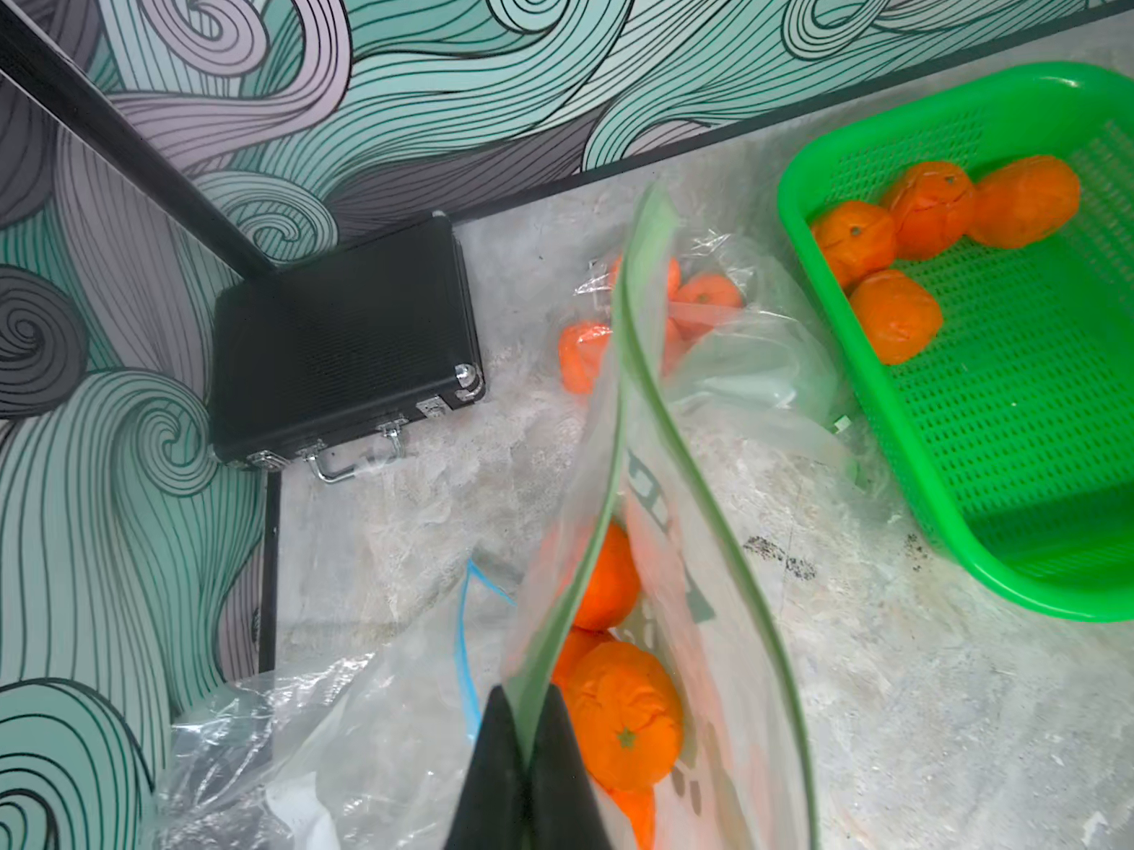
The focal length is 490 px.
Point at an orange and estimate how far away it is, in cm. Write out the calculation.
Position in the image: (897, 310)
Edge pixels: (876, 272), (919, 352)
Size in the image = √((919 − 876)² + (352 − 272)²) = 91 px
Physical size ≈ 7.0 cm
Depth = focal length × physical size ÷ size in the image = 490 × 7.0 ÷ 91 = 37.7 cm
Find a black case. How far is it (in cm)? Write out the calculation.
Position in the image: (343, 340)
Edge pixels: (210, 402), (471, 310)
Size in the image = √((471 − 210)² + (402 − 310)²) = 277 px
Physical size ≈ 30.7 cm
Depth = focal length × physical size ÷ size in the image = 490 × 30.7 ÷ 277 = 54.3 cm
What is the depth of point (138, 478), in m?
0.46
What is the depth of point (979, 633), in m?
0.36
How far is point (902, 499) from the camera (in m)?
0.40
